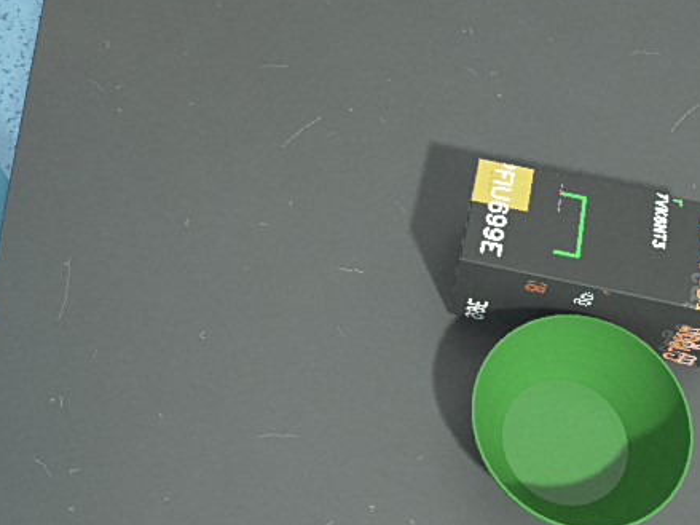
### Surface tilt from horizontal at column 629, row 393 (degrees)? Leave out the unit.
57

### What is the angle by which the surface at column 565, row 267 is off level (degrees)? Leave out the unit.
0

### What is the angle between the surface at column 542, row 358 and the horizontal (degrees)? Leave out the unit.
58

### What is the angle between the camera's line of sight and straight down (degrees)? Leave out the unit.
27

